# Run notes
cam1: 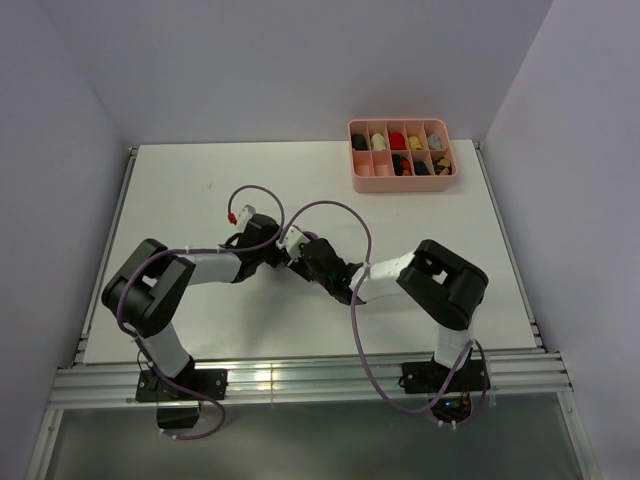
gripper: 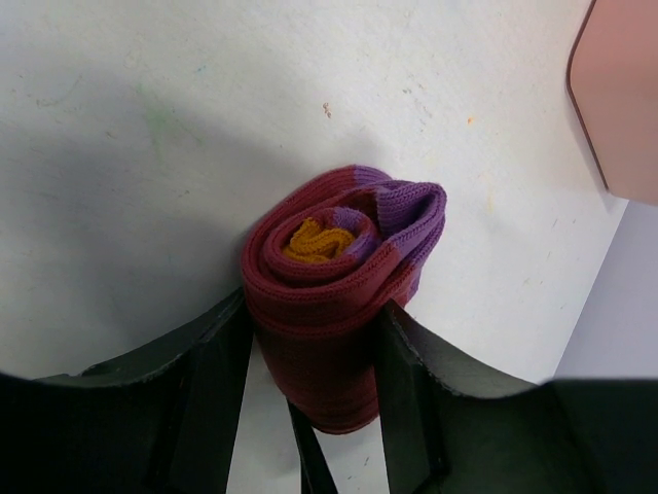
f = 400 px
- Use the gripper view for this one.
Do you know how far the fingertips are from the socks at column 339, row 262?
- That's about 32 mm.
